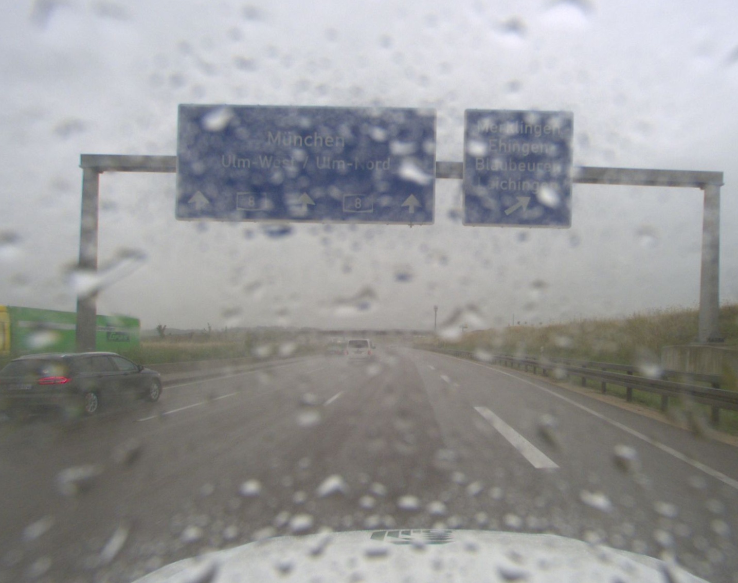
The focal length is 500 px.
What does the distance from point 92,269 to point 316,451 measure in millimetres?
15304

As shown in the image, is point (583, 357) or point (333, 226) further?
point (583, 357)

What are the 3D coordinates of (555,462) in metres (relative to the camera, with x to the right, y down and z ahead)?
(2.35, 2.12, 5.94)

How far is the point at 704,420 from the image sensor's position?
903 centimetres

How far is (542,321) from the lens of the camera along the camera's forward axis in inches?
680

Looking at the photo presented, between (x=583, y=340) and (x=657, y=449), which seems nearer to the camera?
(x=657, y=449)

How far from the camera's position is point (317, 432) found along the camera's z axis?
28.0ft

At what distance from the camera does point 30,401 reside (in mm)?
9667

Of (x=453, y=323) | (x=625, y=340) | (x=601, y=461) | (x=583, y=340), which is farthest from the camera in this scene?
(x=583, y=340)

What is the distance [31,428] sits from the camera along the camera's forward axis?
9688 millimetres

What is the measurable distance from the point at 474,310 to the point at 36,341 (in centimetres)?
2797

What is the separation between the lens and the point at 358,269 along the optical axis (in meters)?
18.1

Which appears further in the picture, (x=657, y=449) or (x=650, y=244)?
(x=650, y=244)

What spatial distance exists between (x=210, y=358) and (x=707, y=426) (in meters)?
25.1

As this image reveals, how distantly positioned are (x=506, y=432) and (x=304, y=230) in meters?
12.0

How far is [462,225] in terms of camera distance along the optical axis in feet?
58.2

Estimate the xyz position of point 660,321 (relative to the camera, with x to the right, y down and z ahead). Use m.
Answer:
(15.55, 1.55, 25.48)

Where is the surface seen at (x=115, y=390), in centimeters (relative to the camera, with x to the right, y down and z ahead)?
(-622, 247, 1267)

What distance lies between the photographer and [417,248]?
18.0m

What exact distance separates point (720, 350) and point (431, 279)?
9.82 meters

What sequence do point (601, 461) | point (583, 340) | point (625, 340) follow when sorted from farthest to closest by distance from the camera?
point (583, 340)
point (625, 340)
point (601, 461)

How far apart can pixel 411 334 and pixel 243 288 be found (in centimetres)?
621

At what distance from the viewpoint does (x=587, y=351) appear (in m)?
29.4
